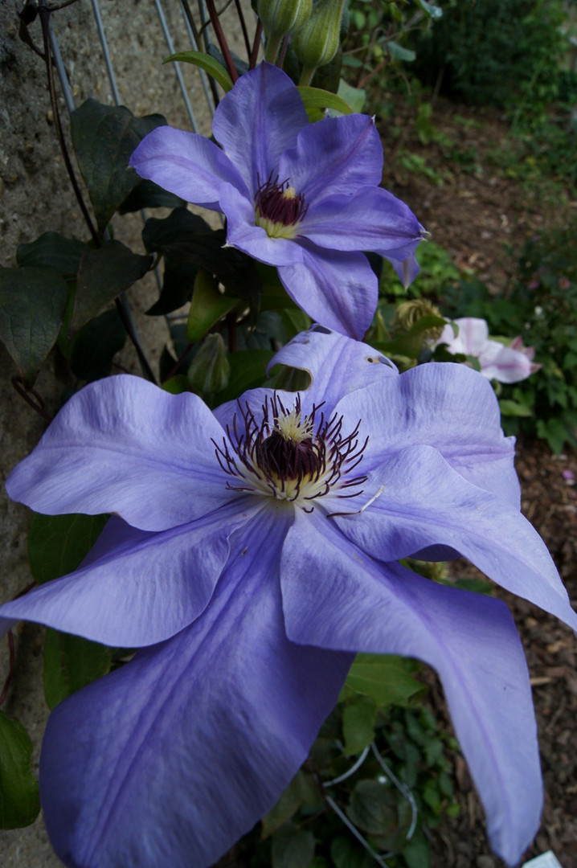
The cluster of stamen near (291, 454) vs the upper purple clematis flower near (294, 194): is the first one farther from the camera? no
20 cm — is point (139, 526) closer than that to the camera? no
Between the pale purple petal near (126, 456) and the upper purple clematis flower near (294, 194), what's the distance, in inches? Somewhere around 5.2 in.
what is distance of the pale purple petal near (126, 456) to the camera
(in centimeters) It's 27.4 cm away.
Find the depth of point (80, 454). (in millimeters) Close to 270 mm.
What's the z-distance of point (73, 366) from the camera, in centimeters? 38.4 cm, roughly.
